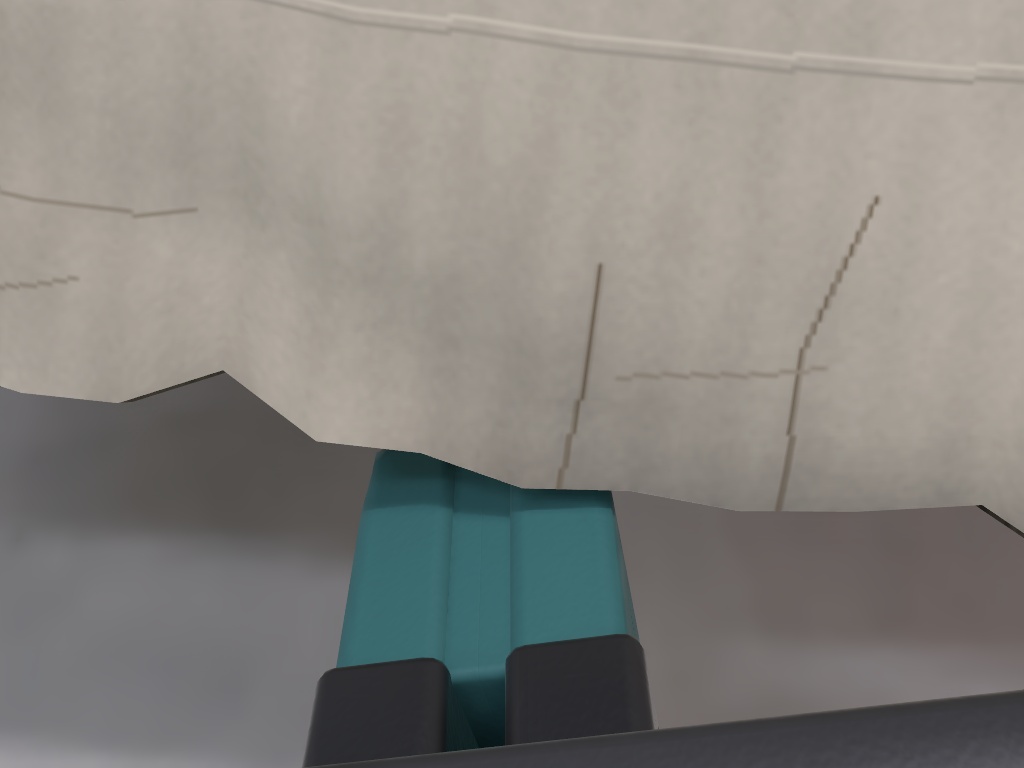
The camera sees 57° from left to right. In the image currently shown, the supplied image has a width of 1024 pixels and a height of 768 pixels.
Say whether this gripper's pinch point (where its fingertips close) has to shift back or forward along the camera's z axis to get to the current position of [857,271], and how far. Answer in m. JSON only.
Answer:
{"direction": "back", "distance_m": 0.047}

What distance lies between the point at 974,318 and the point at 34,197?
0.087 m

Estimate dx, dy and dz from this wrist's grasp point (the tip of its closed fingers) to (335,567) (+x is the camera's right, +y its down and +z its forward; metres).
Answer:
(-0.036, 0.032, 0.061)

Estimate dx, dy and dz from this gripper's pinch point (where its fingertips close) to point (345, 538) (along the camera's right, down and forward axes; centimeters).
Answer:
(-3.5, 2.6, 6.3)

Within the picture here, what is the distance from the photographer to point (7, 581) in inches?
7.46

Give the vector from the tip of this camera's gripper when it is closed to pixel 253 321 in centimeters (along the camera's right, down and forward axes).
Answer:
(-2.5, -1.2, -4.2)

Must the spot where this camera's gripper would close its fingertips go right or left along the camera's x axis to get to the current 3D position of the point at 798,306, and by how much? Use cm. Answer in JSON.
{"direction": "right", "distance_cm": 2.5}

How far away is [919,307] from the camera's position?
0.272ft

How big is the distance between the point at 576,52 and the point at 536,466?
3.8 centimetres

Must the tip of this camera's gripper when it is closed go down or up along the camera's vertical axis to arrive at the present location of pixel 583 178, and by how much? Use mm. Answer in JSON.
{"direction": "up", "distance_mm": 24}

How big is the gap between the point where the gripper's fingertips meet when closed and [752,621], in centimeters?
8.5

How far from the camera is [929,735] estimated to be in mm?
61

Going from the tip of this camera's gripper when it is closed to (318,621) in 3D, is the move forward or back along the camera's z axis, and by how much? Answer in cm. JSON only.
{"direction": "forward", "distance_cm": 5.6}

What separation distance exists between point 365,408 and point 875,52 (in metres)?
0.056

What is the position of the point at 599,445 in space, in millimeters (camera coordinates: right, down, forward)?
(8, 6, 88)

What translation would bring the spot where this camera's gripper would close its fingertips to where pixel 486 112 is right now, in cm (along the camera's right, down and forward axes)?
(-0.3, -3.0, -4.5)

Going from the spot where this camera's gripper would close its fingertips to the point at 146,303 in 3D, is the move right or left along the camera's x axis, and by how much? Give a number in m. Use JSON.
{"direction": "left", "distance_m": 0.035}

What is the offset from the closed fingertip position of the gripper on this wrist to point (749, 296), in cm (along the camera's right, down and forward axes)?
(2.1, -1.4, -4.6)

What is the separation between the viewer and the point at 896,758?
6.0 cm

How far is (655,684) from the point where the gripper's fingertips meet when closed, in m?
0.078
